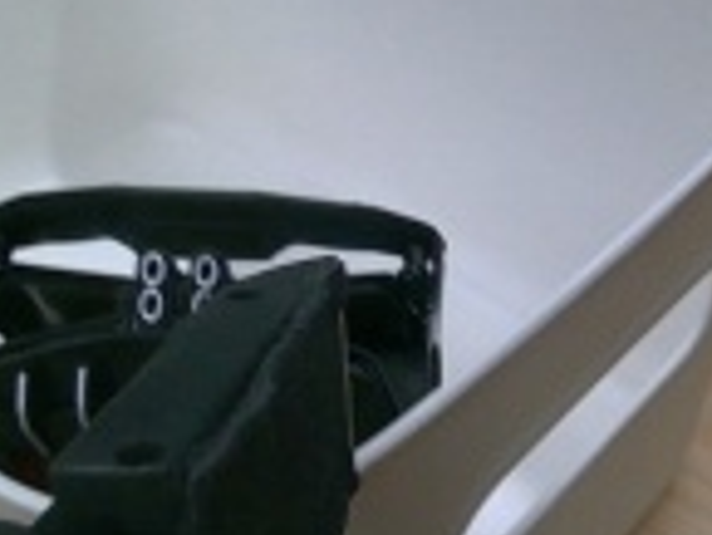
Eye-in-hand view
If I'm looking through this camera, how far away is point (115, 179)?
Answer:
Depth: 40.1 cm.
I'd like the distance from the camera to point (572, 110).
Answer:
Depth: 28.6 cm.
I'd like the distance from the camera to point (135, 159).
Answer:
About 40.5 cm.
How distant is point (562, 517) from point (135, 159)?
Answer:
Best guess: 24.6 cm.
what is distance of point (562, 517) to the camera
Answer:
Maybe 20.7 cm.
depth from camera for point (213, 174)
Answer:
Estimated at 39.8 cm.
